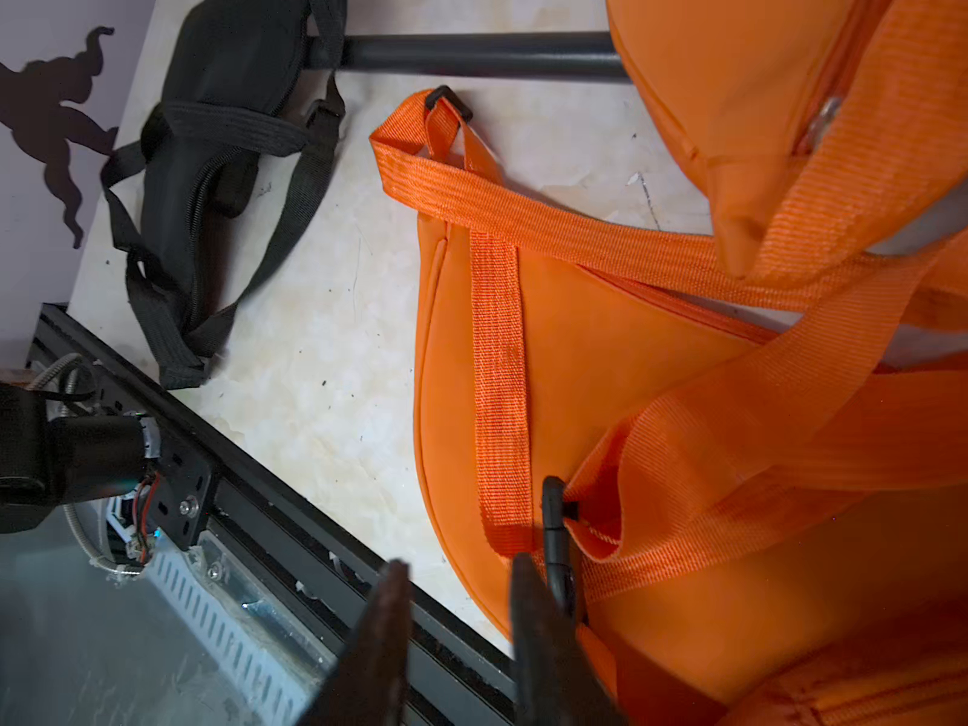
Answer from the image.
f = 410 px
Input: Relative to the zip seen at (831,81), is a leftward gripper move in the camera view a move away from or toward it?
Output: away from
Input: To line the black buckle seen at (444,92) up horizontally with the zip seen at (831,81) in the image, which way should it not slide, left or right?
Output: left
